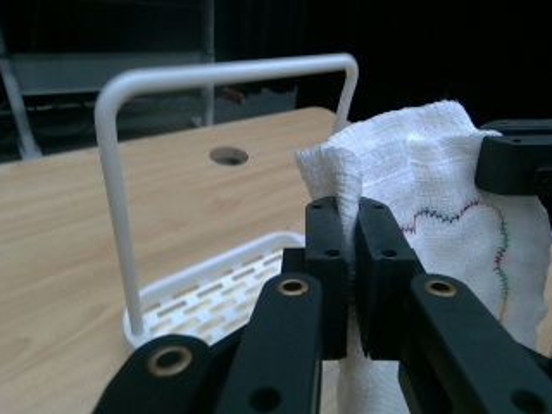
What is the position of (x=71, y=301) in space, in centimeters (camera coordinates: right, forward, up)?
(-15.1, 29.0, -7.0)

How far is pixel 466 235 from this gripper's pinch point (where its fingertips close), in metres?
0.07

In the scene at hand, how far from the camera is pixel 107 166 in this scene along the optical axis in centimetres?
16.2

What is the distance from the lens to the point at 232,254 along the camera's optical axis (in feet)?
1.03

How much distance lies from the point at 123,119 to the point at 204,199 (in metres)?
1.69

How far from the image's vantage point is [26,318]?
274 mm

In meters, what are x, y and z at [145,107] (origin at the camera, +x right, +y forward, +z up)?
(-0.694, 2.062, 0.533)

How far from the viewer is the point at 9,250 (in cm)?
32.1

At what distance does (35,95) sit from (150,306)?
1.96 metres

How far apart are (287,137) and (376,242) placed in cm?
49.4

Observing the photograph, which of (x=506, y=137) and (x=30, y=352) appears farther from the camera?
(x=30, y=352)

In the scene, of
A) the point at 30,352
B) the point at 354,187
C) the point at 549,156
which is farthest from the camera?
the point at 30,352

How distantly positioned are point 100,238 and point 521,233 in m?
0.33

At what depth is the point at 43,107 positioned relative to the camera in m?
1.88

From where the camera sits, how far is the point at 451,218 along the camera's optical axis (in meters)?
0.15

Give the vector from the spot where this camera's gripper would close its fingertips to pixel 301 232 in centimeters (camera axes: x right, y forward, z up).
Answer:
(0.7, 27.4, -1.9)

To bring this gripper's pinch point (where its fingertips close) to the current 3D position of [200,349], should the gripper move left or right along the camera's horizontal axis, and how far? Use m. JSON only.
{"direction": "left", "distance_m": 0.031}

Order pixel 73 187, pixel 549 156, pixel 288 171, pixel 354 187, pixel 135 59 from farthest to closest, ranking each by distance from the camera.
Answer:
pixel 135 59 > pixel 288 171 > pixel 73 187 > pixel 549 156 > pixel 354 187

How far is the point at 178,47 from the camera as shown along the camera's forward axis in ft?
6.48

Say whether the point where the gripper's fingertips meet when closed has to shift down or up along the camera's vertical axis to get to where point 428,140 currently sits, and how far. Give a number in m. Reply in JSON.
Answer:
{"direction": "up", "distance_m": 0.034}

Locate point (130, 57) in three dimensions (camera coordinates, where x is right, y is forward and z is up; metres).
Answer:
(-0.586, 1.554, 0.604)

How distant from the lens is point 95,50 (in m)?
1.76

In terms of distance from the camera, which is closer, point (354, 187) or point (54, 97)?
point (354, 187)

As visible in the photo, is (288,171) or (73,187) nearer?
(73,187)

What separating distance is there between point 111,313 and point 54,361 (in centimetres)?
4.5

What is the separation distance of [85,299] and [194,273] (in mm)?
83

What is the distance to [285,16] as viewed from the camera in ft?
7.63
